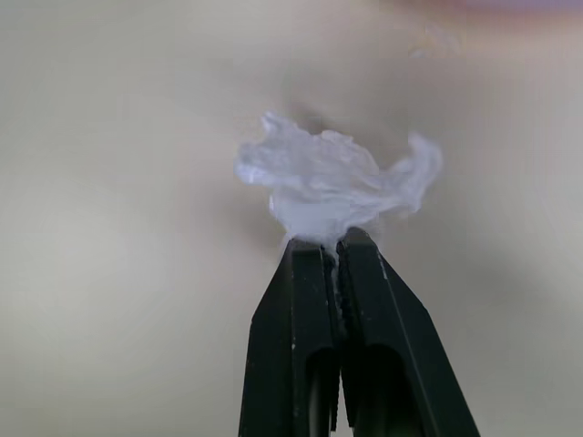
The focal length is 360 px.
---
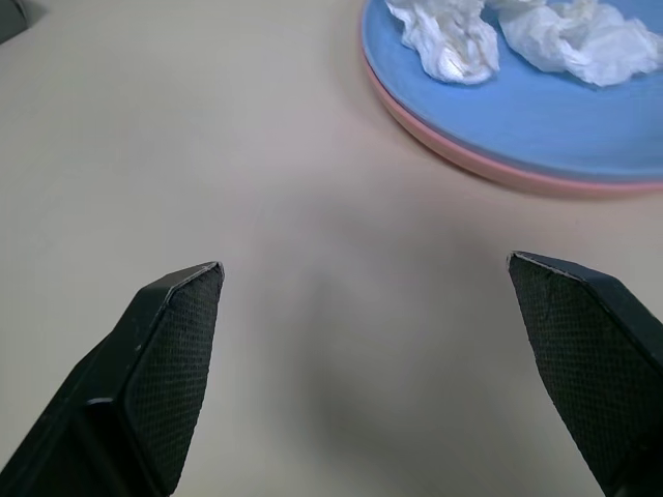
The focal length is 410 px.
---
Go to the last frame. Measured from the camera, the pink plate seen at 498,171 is 6.6 in away.
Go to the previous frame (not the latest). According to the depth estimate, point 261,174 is 3.4 in from the camera.
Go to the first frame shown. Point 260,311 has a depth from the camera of 2.5 in.
